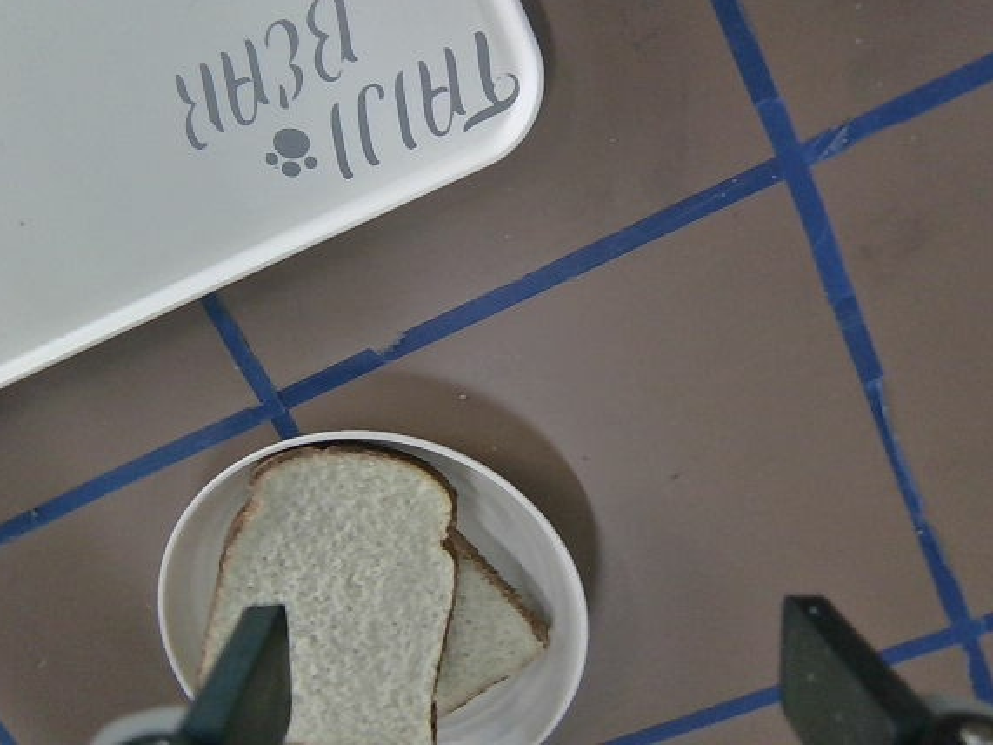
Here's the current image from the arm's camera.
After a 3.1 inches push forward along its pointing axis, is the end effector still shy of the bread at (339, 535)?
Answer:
Yes.
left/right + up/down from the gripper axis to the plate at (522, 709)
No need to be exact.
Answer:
Right 1 centimeter and down 15 centimeters.
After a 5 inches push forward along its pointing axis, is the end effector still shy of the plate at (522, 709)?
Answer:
Yes.
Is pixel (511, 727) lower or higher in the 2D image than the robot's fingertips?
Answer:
In the 2D image, pixel (511, 727) appears lower than the robot's fingertips.
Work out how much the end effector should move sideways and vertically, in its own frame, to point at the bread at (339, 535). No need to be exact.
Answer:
Move the gripper 7 centimeters to the left and 5 centimeters down.
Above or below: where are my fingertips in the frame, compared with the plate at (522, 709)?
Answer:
In the frame, the fingertips are above the plate at (522, 709).
